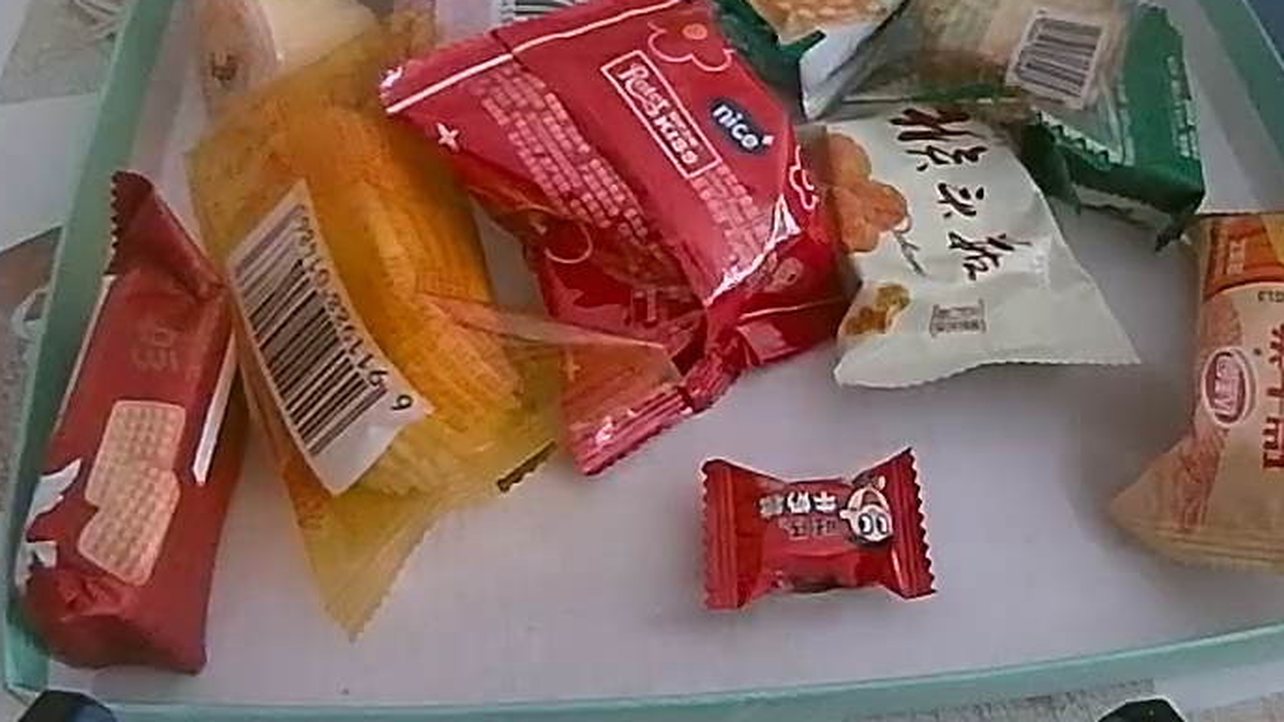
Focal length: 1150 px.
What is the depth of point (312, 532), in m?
0.20
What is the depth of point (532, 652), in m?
0.20
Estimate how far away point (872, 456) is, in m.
0.23
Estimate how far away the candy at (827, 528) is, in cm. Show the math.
Physical size ≈ 4.2 cm
Endpoints: (703, 535), (925, 524)
Size in the image = √((925 - 703)² + (535 - 524)²) = 222 px
Distance from the camera = focal length · physical size / size in the image = 1150 · 4.2 / 222 = 21.8 cm
